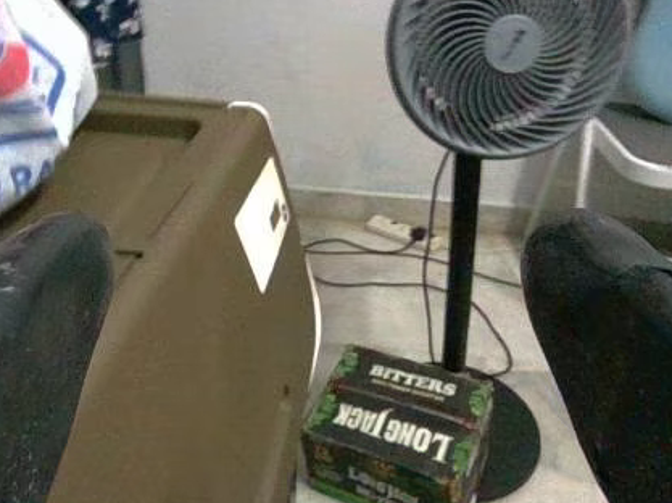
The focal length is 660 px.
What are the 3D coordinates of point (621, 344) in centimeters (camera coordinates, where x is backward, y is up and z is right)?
(-7.9, -1.1, 3.3)

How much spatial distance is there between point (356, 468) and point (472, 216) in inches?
15.29

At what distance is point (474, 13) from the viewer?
695 mm

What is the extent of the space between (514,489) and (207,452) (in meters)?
0.84

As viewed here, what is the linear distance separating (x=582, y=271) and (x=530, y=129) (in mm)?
700

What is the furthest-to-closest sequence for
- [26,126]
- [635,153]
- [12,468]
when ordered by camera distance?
[635,153], [26,126], [12,468]

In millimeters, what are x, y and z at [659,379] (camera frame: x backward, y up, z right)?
(-73, -13, 34)

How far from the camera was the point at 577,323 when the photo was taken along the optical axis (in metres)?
0.09

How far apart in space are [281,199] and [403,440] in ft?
1.90

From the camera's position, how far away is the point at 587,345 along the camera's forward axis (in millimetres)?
87

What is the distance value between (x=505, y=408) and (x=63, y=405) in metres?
1.14

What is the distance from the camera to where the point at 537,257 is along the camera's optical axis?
0.325 feet

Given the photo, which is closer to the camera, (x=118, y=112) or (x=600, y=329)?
(x=600, y=329)

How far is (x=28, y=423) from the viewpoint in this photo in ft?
0.23

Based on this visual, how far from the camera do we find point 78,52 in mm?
379

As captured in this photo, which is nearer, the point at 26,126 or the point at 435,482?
the point at 26,126

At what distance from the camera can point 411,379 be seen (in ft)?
3.31

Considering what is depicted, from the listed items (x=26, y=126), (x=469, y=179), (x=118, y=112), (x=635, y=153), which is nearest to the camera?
(x=26, y=126)

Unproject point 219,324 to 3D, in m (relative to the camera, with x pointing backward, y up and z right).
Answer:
(-0.326, -0.037, -0.058)

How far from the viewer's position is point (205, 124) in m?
0.42

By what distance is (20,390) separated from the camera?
0.07 meters

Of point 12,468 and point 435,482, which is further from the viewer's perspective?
point 435,482

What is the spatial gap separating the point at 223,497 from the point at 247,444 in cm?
3.9
